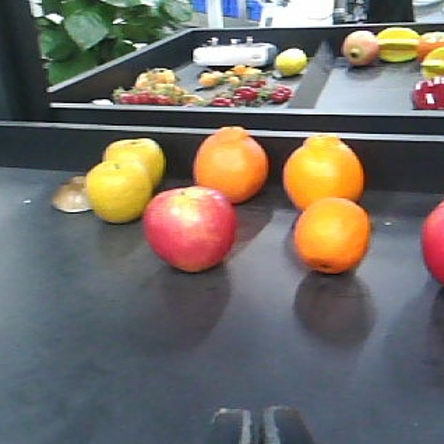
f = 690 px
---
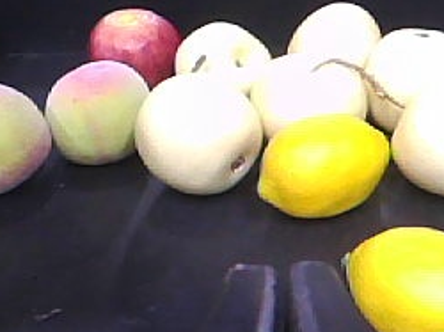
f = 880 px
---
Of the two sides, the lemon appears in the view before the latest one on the left.
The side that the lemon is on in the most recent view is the right.
